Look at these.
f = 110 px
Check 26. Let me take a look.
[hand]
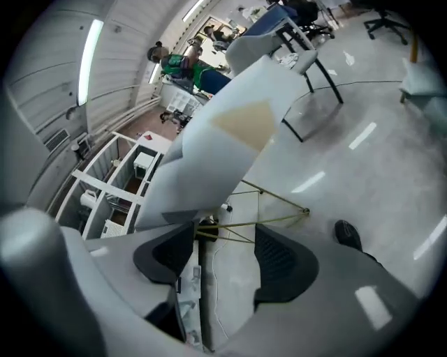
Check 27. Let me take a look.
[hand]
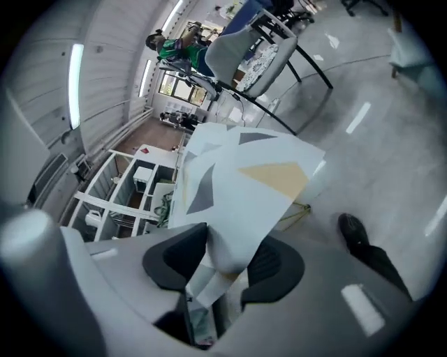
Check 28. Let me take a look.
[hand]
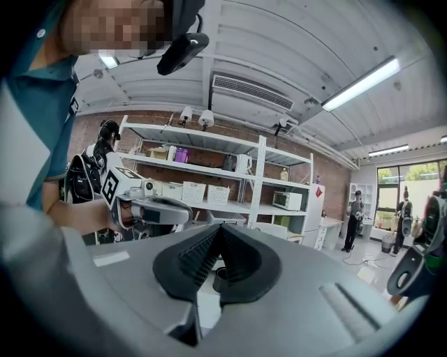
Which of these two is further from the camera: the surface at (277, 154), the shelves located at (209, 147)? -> the shelves located at (209, 147)
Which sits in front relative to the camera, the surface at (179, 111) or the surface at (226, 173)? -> the surface at (226, 173)
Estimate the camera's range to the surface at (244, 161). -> 1335 mm
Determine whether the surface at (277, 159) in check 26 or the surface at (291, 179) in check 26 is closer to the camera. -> the surface at (291, 179) in check 26
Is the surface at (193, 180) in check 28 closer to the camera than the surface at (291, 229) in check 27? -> no
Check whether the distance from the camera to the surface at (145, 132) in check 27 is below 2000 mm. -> no
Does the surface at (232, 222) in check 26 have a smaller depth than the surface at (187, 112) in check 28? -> yes
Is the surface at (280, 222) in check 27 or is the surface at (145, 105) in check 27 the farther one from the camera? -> the surface at (145, 105) in check 27
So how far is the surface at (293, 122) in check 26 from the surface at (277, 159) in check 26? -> 383 mm
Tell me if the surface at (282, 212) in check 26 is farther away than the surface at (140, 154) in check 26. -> no
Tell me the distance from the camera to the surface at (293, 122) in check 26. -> 775 mm
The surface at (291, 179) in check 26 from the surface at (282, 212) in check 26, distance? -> 237 mm
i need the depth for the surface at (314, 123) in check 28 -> 1806 mm
